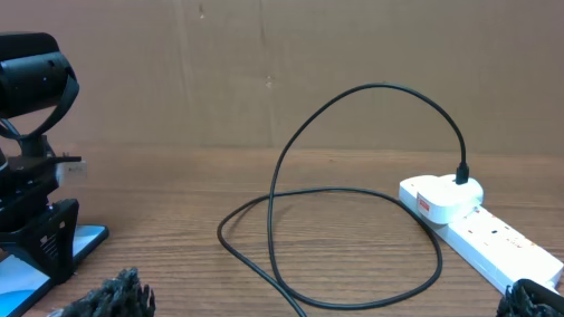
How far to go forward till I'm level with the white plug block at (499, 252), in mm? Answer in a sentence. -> In the pointing direction, the distance still to close between the jaws and the white plug block at (499, 252) is 205 millimeters.
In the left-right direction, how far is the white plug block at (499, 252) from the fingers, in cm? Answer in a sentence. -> Measured left/right from the fingertips, the white plug block at (499, 252) sits 15.5 centimeters right.
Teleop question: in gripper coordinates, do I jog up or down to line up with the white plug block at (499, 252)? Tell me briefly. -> Move the gripper down.
